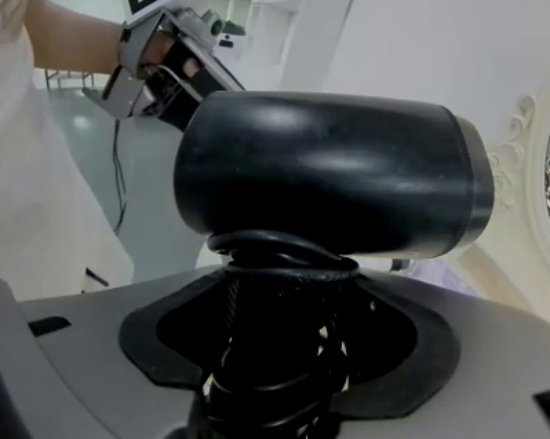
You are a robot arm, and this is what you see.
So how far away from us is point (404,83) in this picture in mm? About 563mm.
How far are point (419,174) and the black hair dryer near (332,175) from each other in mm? Best guess: 31mm.
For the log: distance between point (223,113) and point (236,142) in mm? 14mm or so.
